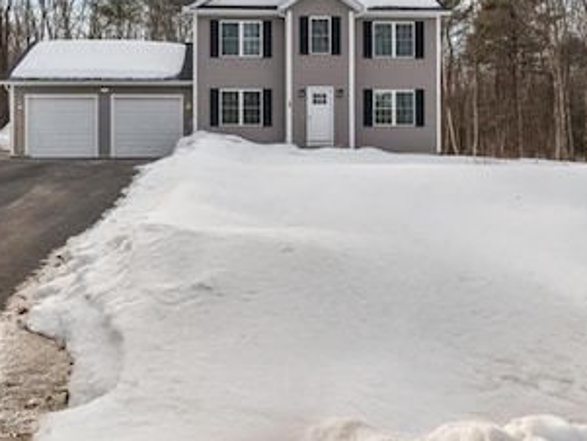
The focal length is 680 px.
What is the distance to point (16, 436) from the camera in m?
3.13

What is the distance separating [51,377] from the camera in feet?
12.7

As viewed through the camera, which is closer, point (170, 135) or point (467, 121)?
point (170, 135)

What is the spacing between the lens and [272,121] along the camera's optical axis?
20.4 m

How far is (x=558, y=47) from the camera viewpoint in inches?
1064

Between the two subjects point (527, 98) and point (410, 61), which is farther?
point (527, 98)

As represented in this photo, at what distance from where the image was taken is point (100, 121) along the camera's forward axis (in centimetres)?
2018

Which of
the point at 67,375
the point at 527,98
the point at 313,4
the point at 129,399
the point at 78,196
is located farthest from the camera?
the point at 527,98

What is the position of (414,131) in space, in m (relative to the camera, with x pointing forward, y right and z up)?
(20.97, 3.68, 2.78)

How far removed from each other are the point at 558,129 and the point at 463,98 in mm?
5315

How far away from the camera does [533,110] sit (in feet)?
100

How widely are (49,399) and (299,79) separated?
17.5 meters

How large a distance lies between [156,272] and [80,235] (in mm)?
3244

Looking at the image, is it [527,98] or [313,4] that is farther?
[527,98]

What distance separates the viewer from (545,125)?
31.0 metres

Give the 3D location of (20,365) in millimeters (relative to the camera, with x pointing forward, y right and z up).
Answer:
(4066, -1650, -868)

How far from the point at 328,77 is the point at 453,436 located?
18.8 meters

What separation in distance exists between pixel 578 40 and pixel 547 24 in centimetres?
146

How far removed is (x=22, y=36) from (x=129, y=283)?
99.5 feet

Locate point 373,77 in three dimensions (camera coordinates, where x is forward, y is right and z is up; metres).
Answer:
(20.81, 2.44, 4.46)

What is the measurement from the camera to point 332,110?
2040 cm

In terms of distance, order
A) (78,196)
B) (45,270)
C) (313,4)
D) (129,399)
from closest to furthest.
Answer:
(129,399)
(45,270)
(78,196)
(313,4)

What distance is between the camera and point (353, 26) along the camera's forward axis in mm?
20456
